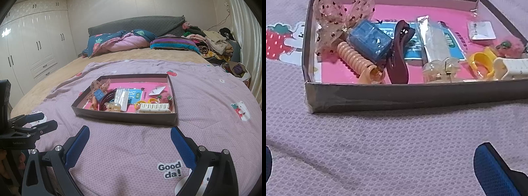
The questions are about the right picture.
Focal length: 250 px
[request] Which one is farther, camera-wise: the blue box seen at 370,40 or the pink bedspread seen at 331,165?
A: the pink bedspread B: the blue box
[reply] B
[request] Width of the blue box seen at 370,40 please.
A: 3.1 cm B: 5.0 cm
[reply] B
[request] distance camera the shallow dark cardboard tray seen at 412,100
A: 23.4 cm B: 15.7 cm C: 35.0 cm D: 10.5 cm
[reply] A
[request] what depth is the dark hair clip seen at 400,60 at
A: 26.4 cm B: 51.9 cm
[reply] A
